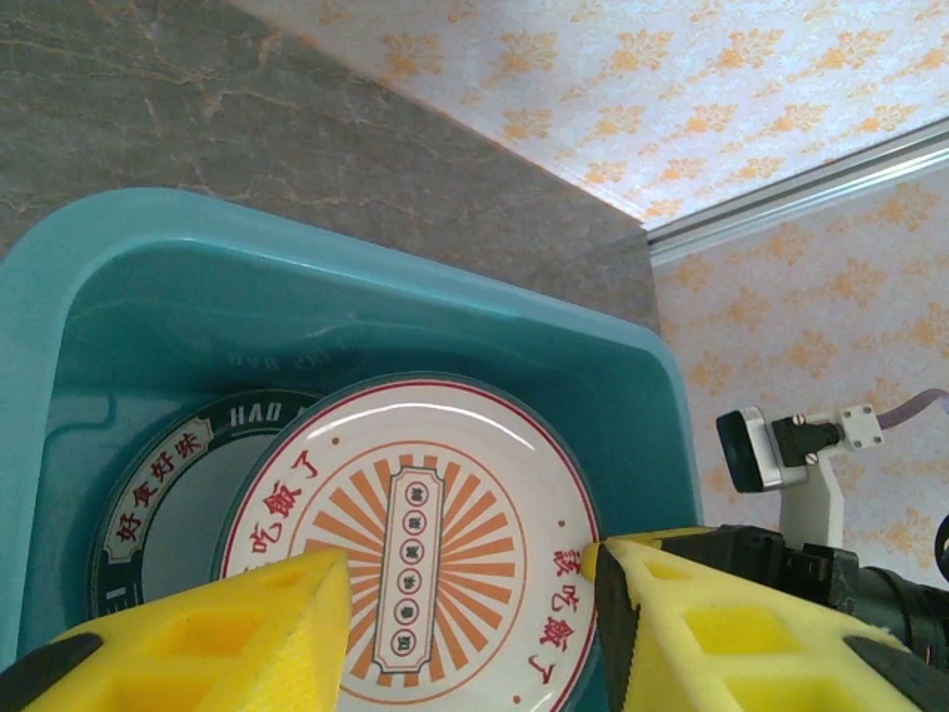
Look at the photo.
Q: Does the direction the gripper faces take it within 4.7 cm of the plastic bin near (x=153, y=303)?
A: No.
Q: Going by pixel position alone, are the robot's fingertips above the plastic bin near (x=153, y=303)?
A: No.
